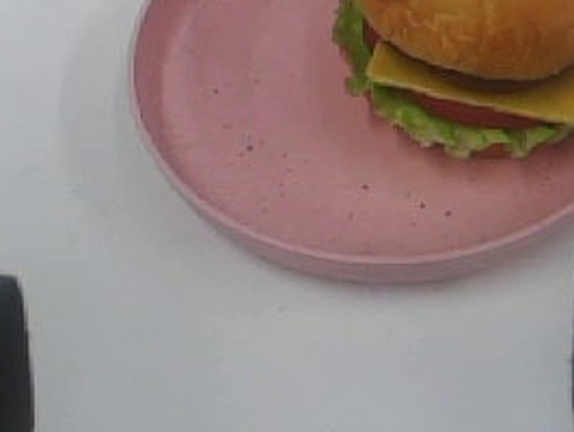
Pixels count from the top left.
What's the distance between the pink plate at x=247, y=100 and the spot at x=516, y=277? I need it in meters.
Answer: 0.127 m
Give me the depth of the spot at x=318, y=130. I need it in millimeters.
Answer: 434 mm
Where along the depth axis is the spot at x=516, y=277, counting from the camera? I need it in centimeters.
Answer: 41.0 cm
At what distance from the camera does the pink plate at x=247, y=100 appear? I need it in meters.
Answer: 0.442 m
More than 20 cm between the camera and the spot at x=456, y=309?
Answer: yes
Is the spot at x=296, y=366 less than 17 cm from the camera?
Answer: no
